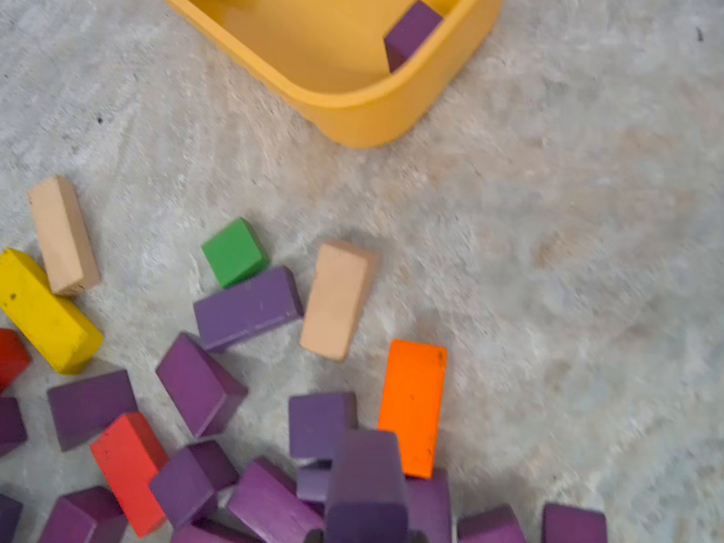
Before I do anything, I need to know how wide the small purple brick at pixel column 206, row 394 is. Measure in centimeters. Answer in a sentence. To grasp the small purple brick at pixel column 206, row 394, the gripper must open about 3 centimeters.
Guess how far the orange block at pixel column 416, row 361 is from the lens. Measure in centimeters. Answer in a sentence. Looking through the camera, the orange block at pixel column 416, row 361 is about 22 centimeters away.
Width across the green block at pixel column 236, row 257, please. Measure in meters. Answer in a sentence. A gripper closing on the green block at pixel column 236, row 257 needs an opening of about 0.03 meters.
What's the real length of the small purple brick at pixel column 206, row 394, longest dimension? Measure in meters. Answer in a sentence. The object referred to as the small purple brick at pixel column 206, row 394 is roughly 0.05 meters long.
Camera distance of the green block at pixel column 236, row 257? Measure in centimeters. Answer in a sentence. The green block at pixel column 236, row 257 has a depth from the camera of 25 centimeters.
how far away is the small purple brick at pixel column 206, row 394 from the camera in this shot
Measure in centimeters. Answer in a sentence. The small purple brick at pixel column 206, row 394 lies at roughly 24 centimeters from the camera.
